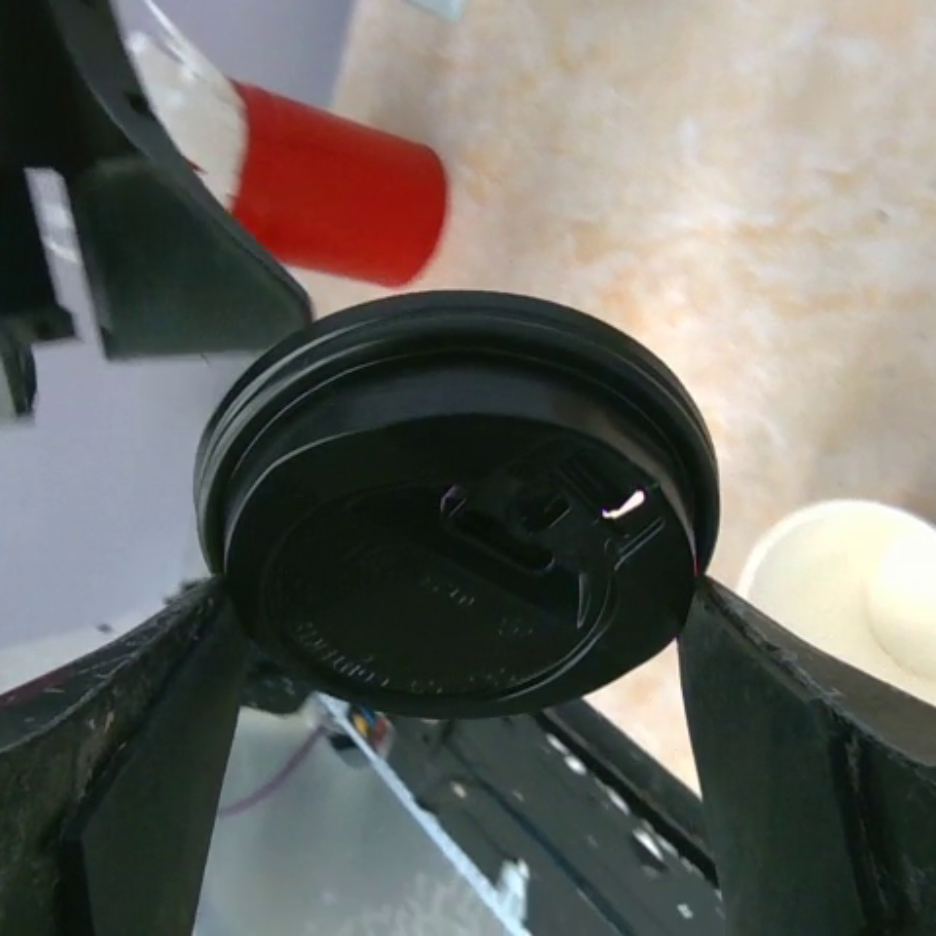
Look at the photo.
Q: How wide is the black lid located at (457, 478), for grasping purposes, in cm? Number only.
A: 8.1
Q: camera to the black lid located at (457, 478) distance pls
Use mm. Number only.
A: 121
